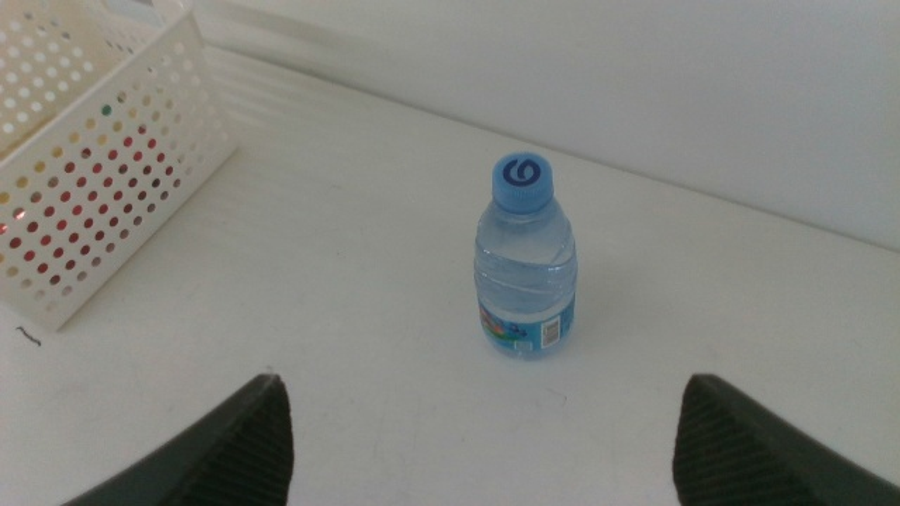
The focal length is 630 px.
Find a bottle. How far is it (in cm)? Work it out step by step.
Pixel: (528, 263)
Endpoints: (474, 253), (575, 253)
Size in the image = 575 − 474 = 101 px
True size ≈ 5.8 cm
Distance from the camera = focal length × true size ÷ size in the image = 630 × 5.8 ÷ 101 = 36.2 cm
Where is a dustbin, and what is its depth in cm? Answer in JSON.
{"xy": [97, 155], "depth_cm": 46.5}
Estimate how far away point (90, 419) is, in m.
0.446
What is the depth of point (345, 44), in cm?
60.1
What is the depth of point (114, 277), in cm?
52.2
